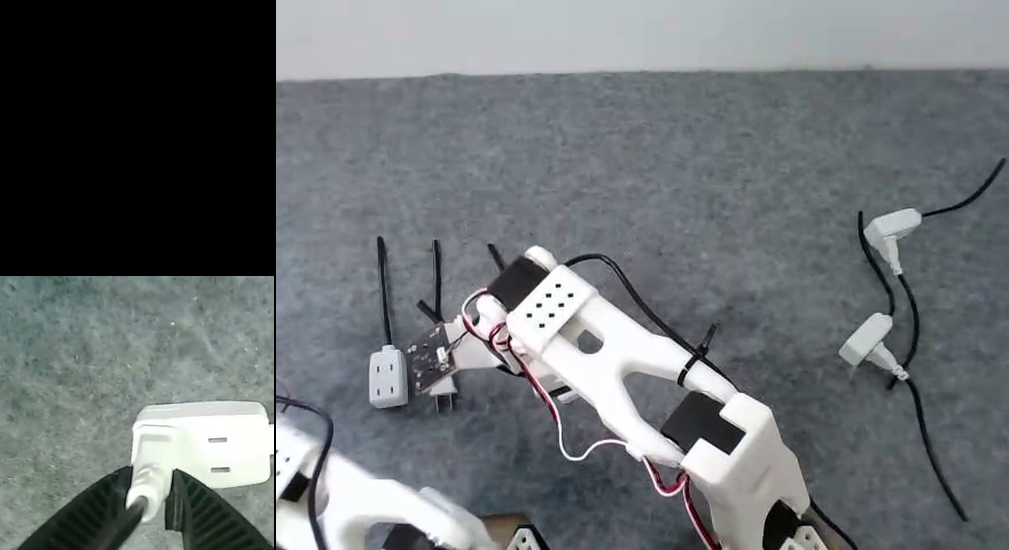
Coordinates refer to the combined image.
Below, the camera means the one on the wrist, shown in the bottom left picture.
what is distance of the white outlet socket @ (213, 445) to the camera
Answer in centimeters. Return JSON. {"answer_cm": 14.2}
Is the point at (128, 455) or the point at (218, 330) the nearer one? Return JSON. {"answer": "point at (218, 330)"}
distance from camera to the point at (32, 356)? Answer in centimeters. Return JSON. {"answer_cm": 15.5}
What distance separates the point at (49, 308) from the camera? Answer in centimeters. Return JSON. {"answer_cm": 14.5}
